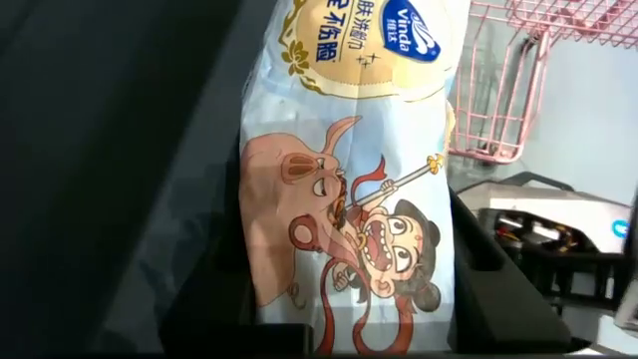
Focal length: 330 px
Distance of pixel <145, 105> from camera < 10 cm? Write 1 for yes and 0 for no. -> 0
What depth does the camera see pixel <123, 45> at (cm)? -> 22.9 cm
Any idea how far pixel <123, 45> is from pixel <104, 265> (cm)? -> 15.1 cm
